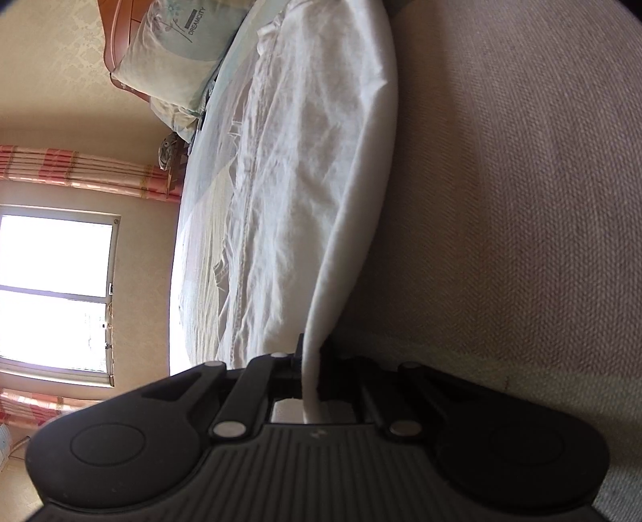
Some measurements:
Q: Give me the range from the camera to the spot at pixel (x=211, y=397). In cm, please.
A: Estimated at 7.6 cm.
Q: State how much farther from the camera the spot at pixel (x=65, y=231) is than the spot at pixel (x=400, y=413). In cm, please.
A: 170.2 cm.
Q: From where this photo was taken, how far away is the spot at pixel (x=115, y=147) (cm)?
A: That's 180.4 cm.
Q: Along the viewing direction, how far away is the spot at pixel (x=441, y=418) (cm)?
A: 6.3 cm.
Q: what depth is the spot at pixel (x=89, y=438) at
In cm, please.
A: 4.6 cm or so.
Q: What distance is the spot at pixel (x=143, y=188) from the camera at (cm)?
A: About 190.2 cm.
Q: Distance, the spot at pixel (x=115, y=147) to the spot at pixel (x=441, y=418) (cm)?
A: Best guess: 258.5 cm.
